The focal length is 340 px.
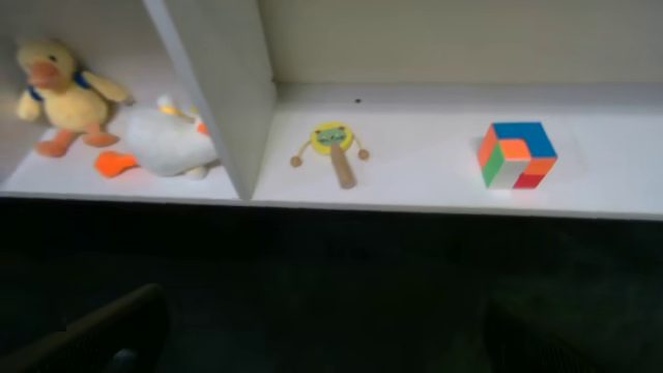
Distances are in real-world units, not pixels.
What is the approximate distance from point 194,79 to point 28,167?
0.34 meters

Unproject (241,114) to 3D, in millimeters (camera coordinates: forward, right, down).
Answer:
(333, -86, -74)

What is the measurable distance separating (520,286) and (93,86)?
57.8cm

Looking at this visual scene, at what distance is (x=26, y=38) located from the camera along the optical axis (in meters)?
0.39

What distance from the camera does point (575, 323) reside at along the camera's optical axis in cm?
36.5

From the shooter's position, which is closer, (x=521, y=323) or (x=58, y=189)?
(x=521, y=323)

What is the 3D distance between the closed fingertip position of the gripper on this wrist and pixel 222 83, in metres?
0.24

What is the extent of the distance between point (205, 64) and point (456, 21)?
297 millimetres

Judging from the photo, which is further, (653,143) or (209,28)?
(653,143)

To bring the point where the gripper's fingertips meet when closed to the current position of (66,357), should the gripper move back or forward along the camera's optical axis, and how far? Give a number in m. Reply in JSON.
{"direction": "back", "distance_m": 0.039}

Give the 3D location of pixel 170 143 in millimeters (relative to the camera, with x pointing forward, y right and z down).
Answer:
(350, -165, -48)

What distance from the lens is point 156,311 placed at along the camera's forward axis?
89 mm

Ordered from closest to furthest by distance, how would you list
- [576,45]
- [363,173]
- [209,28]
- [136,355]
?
[136,355], [209,28], [363,173], [576,45]

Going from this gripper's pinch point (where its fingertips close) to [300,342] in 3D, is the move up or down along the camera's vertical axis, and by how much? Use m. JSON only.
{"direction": "down", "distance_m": 0.138}

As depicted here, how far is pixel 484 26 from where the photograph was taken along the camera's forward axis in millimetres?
396

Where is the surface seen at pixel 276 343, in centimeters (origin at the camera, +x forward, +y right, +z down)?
(37.5, -6.0, 17.1)

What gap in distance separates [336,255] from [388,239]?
71 mm

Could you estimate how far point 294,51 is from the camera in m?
0.43

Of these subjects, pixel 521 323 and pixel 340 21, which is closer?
pixel 521 323

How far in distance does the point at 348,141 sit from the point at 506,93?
228mm

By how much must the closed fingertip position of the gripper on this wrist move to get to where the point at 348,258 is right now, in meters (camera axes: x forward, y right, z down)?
(0.328, 0.023, 0.056)

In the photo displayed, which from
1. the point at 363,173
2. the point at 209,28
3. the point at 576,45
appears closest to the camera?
the point at 209,28

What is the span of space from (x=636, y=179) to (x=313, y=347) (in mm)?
392

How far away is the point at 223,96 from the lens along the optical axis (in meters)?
0.29

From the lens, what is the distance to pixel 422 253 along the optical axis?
0.42 m

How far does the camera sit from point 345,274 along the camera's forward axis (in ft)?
1.37

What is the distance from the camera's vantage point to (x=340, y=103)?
1.490 ft
